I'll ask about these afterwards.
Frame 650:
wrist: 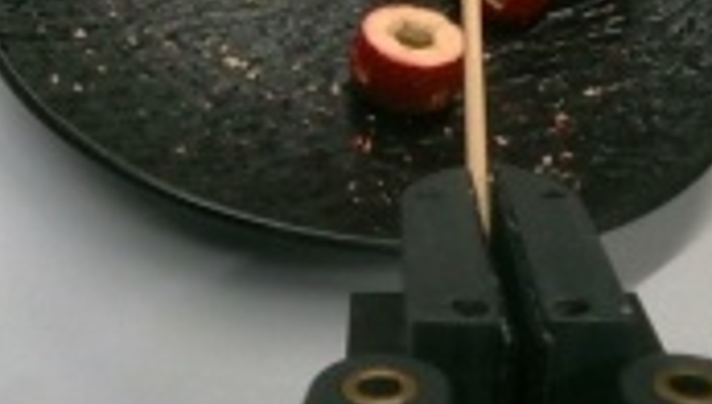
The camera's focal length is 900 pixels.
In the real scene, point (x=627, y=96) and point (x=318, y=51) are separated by 8.3 centimetres, point to point.
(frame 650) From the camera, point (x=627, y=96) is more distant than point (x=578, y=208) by 13.8 centimetres.
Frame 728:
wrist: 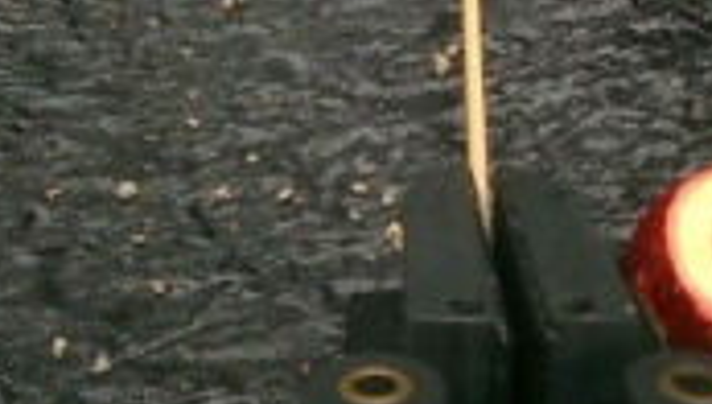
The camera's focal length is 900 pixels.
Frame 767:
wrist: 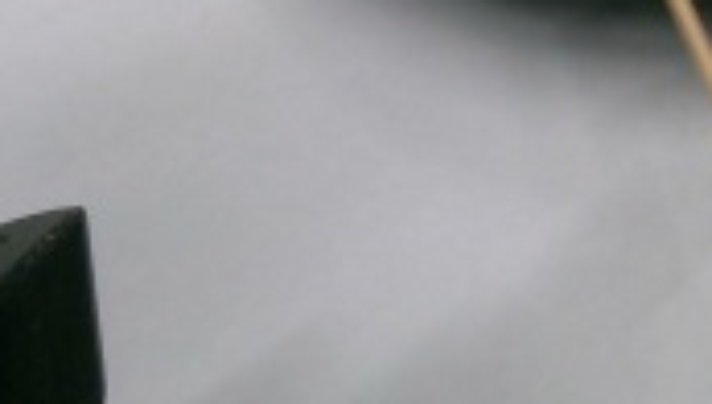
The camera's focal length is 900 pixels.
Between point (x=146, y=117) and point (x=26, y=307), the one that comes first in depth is point (x=26, y=307).
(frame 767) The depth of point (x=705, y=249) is 14.8 centimetres.
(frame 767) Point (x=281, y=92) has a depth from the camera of 15.9 centimetres.
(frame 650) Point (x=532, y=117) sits 22.8 centimetres from the camera.
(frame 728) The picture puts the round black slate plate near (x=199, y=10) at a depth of 13.4 centimetres.
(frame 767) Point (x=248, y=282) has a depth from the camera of 14.0 centimetres.
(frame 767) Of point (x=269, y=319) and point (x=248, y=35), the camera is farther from point (x=248, y=35).
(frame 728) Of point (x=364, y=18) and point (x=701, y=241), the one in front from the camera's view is point (x=701, y=241).
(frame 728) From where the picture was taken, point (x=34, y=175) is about 11.4 centimetres away.
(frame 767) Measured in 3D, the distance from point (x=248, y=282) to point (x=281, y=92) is 3.7 centimetres.
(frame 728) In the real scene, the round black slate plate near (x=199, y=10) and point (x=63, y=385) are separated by 5.9 centimetres, point to point.
